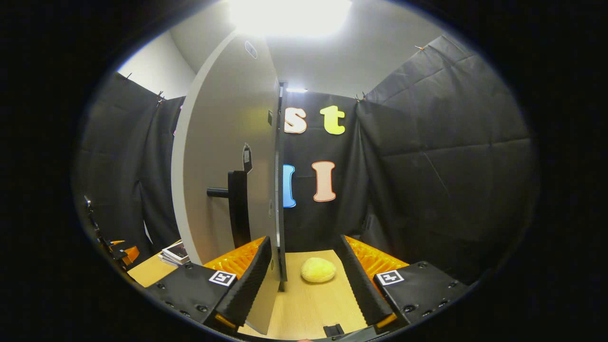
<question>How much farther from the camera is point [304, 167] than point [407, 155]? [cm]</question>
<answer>about 42.3 centimeters</answer>
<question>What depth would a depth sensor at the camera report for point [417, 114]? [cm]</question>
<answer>about 47.5 centimeters</answer>
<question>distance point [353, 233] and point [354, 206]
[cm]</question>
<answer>about 23.7 centimeters</answer>
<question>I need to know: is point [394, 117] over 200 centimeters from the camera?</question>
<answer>no</answer>
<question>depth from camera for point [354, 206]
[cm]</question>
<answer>about 102.9 centimeters</answer>
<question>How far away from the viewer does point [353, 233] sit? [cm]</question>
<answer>about 100.3 centimeters</answer>
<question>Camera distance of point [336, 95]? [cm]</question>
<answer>about 110.0 centimeters</answer>
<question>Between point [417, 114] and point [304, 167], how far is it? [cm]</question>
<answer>about 75.8 centimeters</answer>
